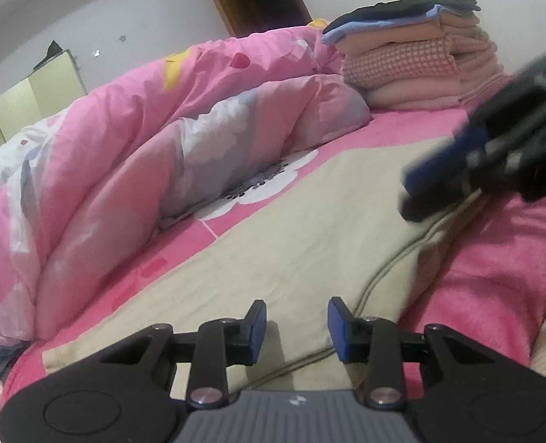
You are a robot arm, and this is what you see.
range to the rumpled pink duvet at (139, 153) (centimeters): 43.4
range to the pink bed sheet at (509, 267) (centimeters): 13.8
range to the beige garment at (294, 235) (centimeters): 25.0
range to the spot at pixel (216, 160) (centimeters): 48.9
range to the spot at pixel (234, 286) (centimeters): 22.2
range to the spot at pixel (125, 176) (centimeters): 42.2
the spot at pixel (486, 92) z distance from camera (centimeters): 43.3
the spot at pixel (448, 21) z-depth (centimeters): 37.7
